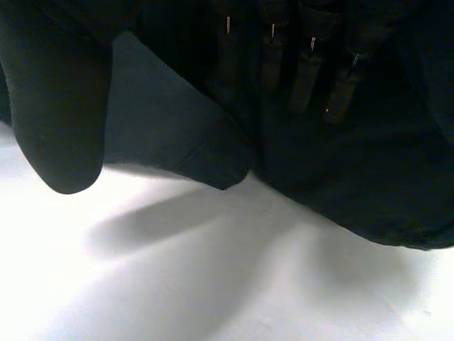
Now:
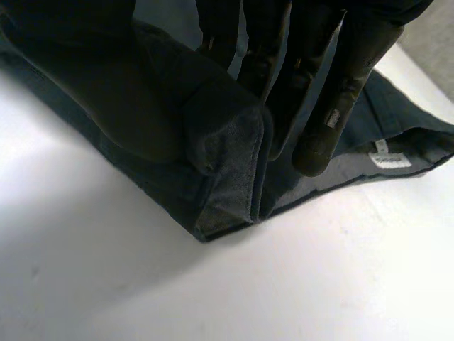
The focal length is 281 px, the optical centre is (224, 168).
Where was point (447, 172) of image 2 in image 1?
out of view
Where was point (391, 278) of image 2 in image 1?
out of view
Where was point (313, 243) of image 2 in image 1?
out of view
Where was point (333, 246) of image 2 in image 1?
out of view
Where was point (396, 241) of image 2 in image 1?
out of view
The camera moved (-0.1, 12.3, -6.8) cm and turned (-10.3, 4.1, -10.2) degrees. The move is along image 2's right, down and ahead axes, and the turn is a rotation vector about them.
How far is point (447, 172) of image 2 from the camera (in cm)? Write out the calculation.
In image 1: out of view, so can't triangulate
Depth by eye ~ 31.9 cm
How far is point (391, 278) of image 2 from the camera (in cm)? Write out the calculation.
In image 1: out of view, so can't triangulate
Depth by eye ~ 20.1 cm
